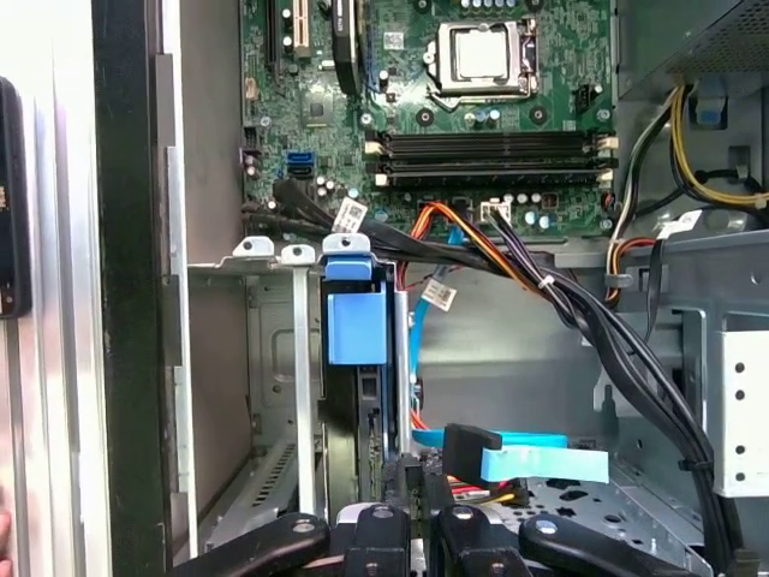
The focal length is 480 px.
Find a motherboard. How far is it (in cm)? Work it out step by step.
Position in the image: (399, 105)
Edges: (243, 120), (613, 120)
Size in the image = 613 - 243 = 370 px
True size ~ 24.4 cm
Depth = focal length * true size / size in the image = 480 * 24.4 / 370 = 31.7 cm
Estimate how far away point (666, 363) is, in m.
0.318
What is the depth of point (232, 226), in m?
0.282
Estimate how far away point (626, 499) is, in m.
0.242
